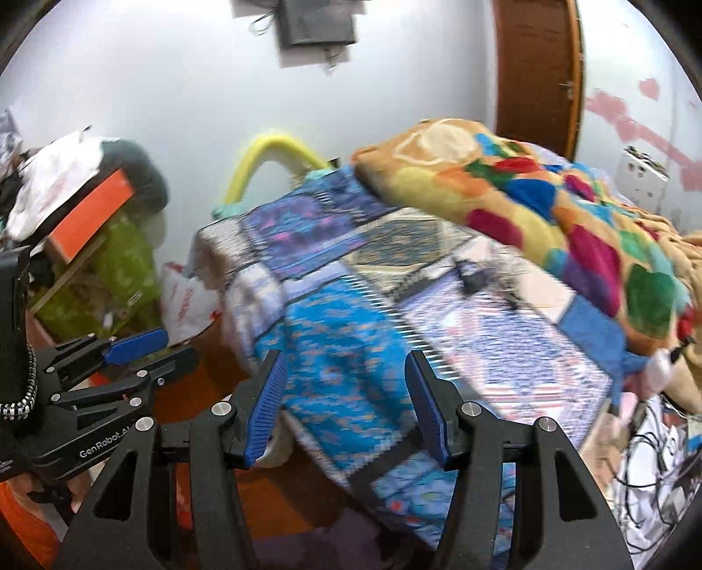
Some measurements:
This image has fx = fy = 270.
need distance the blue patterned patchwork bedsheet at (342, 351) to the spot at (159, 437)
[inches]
12.0 inches
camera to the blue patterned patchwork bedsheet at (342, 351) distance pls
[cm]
Somewhere near 35.8 centimeters.
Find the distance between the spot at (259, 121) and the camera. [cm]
Approximately 102.2 centimeters.
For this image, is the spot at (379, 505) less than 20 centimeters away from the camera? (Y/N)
N
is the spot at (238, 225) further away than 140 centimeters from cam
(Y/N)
N
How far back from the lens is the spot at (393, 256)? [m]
Around 0.463 meters.
